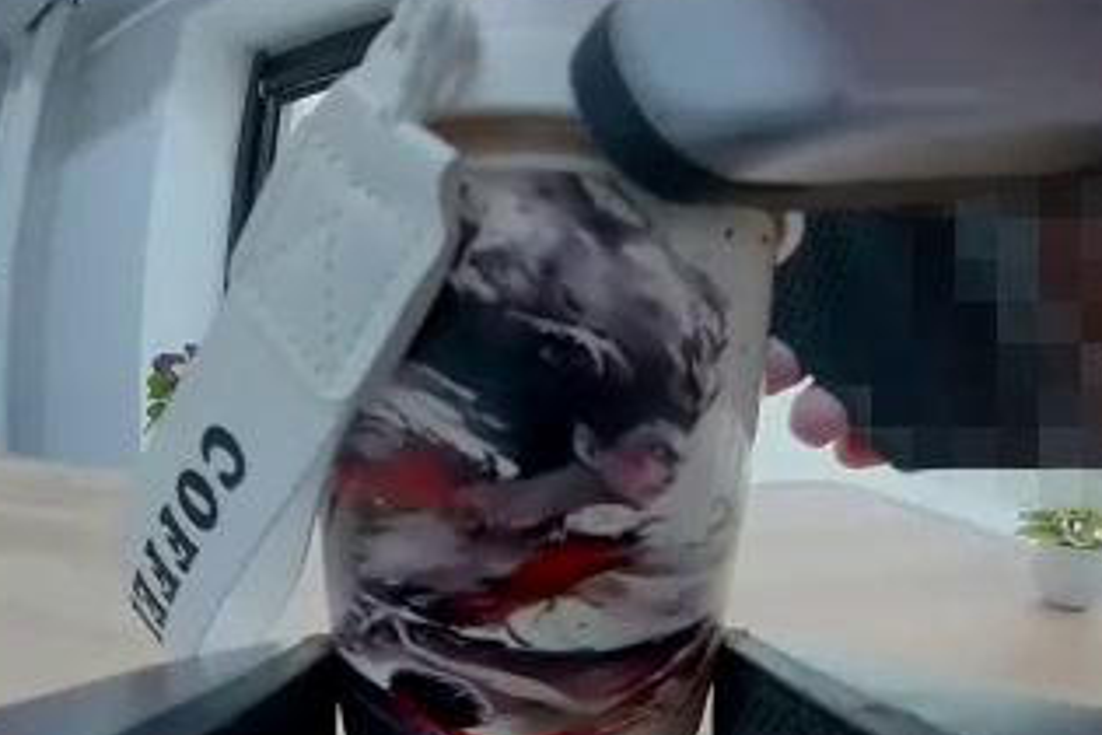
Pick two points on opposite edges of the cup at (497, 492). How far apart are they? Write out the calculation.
Actual size ≈ 5.5 cm
Edges: (337, 463), (736, 536)
Apparent size = √((736 - 337)² + (536 - 463)²) = 406 px
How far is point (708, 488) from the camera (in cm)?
6.5
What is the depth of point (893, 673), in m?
0.213
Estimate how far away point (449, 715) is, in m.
0.065
